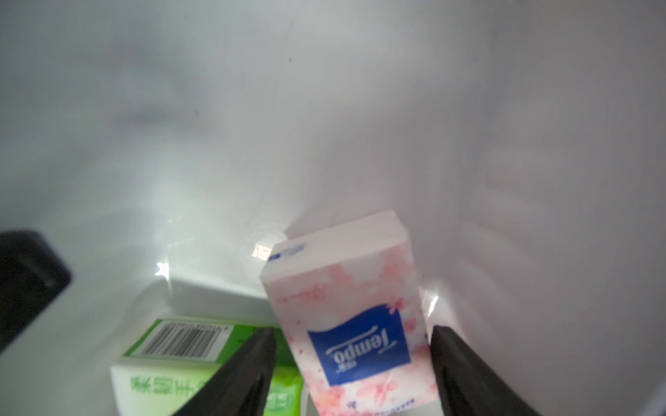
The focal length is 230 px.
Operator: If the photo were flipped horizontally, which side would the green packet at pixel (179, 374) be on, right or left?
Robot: right
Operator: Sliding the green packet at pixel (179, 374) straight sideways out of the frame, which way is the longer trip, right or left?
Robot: right
